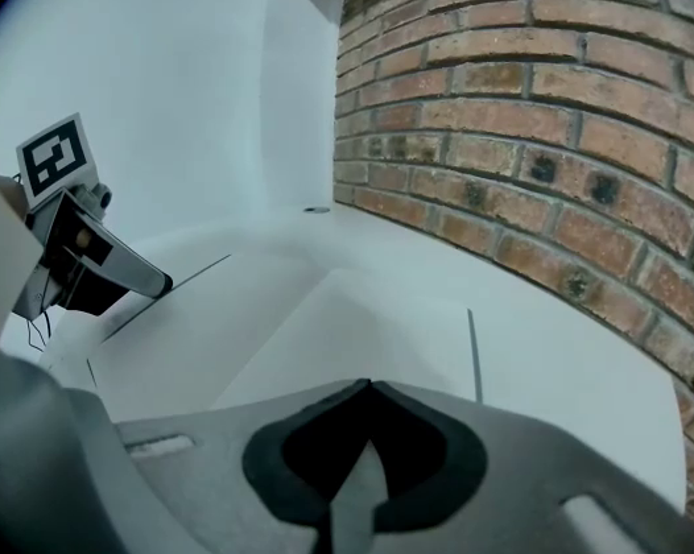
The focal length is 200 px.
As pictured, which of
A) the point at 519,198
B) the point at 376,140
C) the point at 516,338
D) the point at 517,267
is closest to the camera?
the point at 516,338

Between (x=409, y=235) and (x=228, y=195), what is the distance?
45.5 centimetres

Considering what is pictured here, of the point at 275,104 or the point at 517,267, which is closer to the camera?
the point at 517,267

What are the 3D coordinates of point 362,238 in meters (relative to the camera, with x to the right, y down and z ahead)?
(0.025, -0.066, 0.336)

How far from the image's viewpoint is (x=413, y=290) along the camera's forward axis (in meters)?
0.207

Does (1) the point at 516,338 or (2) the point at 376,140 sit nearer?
(1) the point at 516,338

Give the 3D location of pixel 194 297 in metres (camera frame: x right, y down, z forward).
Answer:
(-0.171, 0.022, 0.198)

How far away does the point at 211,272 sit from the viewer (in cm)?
24.4

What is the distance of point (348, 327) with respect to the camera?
0.164m

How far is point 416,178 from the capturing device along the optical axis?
33.2cm

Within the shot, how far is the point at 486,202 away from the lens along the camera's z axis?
0.240 meters

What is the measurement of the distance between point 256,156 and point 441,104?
43.3 centimetres

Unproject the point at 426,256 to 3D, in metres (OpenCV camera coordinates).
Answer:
(0.116, -0.031, 0.278)

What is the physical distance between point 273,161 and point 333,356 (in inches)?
20.70

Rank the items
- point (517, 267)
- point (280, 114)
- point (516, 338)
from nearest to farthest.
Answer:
point (516, 338) → point (517, 267) → point (280, 114)

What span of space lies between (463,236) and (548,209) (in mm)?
133

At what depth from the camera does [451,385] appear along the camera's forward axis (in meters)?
0.114

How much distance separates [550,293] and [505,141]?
0.700 feet

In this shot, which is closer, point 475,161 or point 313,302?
point 313,302

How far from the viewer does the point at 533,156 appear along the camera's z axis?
6.52 inches

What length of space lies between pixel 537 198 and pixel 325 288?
28.6 cm

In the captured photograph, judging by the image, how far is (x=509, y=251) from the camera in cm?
23.0

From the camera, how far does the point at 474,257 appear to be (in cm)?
27.7
